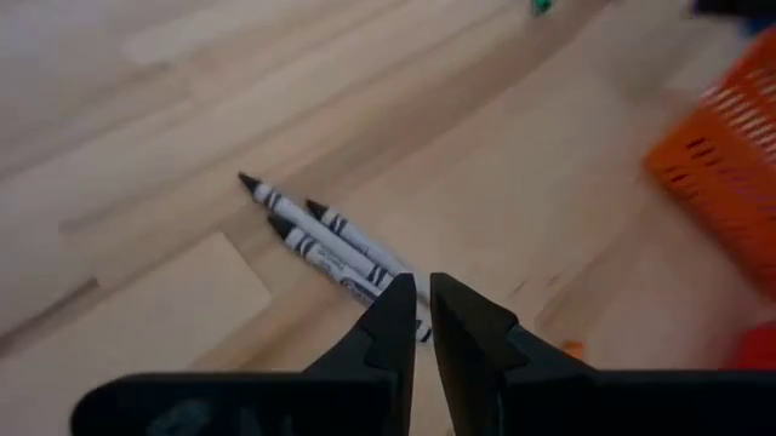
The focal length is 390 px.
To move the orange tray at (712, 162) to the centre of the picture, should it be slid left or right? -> left
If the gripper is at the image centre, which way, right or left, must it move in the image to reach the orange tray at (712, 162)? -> right
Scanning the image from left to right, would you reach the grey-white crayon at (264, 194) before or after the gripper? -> before
